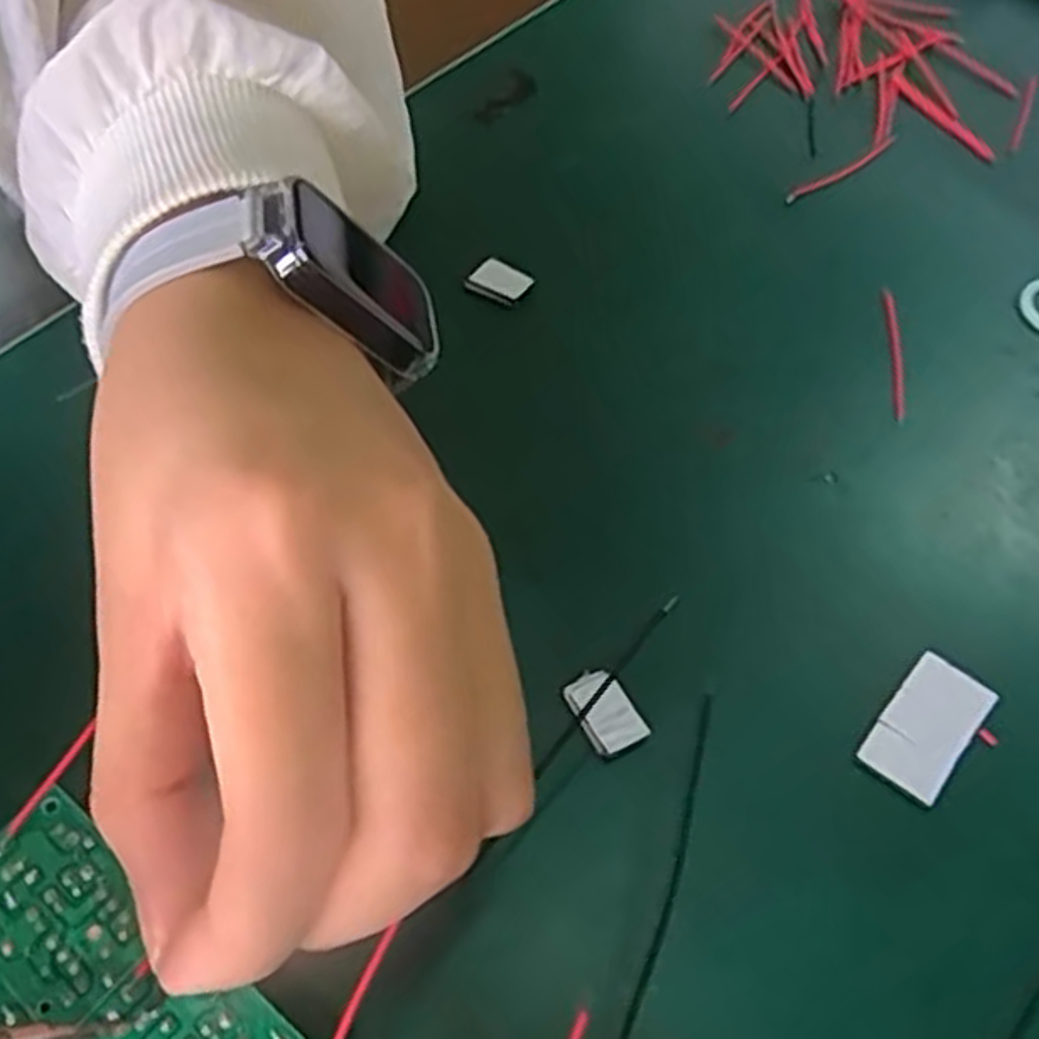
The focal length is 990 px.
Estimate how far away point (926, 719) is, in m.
0.195
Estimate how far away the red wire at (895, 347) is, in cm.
25.5
